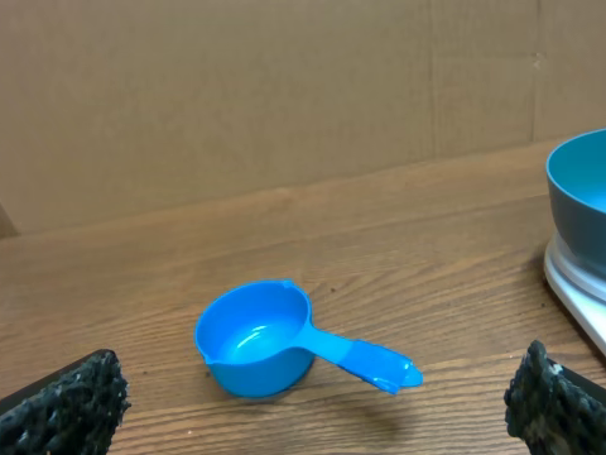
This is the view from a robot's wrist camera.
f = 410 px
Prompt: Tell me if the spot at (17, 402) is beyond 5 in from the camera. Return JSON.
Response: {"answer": false}

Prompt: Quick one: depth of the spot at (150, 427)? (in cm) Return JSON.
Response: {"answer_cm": 29.5}

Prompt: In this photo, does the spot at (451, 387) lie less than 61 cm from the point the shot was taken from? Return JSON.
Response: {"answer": true}

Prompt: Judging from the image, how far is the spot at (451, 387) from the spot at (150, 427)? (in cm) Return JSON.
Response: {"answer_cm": 21.2}

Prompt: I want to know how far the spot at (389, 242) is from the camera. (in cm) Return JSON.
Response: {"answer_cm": 43.3}

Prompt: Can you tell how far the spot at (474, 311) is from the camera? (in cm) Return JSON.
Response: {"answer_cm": 32.4}

